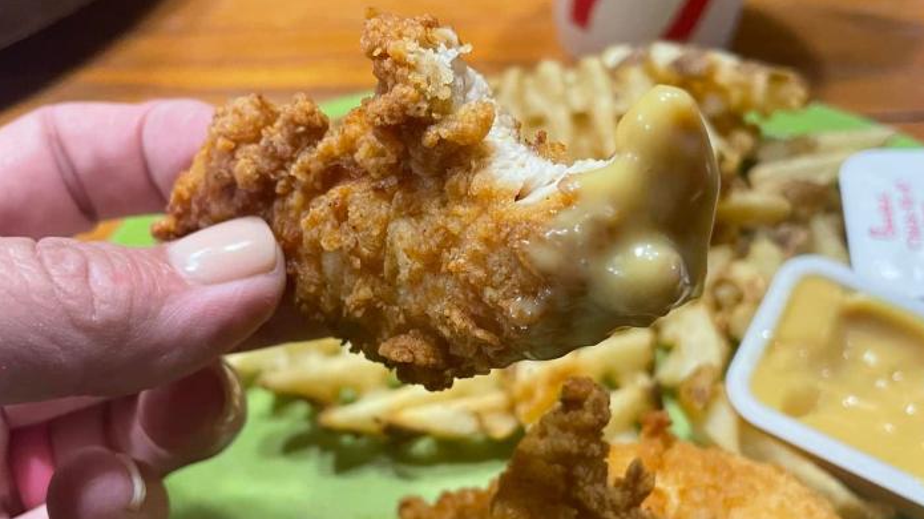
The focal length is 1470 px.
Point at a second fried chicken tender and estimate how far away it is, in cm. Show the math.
Position in the image: (462, 210)
Opposite edges: (178, 178), (705, 242)
Apparent size = √((705 - 178)² + (242 - 178)²) = 531 px
True size ≈ 8.3 cm
Distance from the camera = focal length × true size / apparent size = 1470 × 8.3 / 531 = 23.0 cm
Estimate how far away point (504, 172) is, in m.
0.229
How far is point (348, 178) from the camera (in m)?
0.244
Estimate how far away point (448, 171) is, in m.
0.233
